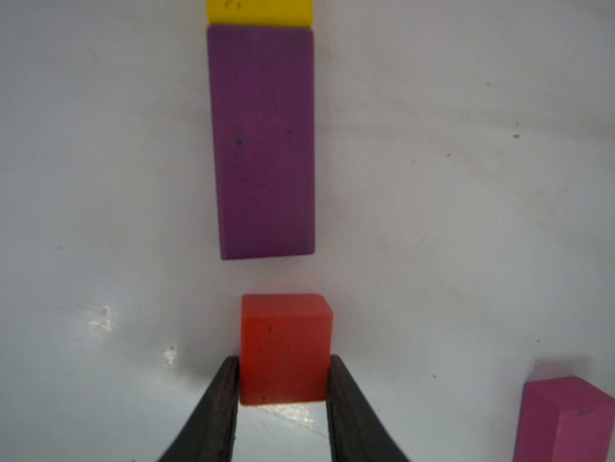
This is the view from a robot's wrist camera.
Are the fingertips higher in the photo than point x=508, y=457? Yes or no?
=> Yes
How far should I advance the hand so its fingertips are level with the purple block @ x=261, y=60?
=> 18 millimetres
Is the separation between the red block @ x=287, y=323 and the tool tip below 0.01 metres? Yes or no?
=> No
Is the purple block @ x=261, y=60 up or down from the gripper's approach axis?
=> Up
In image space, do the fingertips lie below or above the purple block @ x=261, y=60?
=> Below
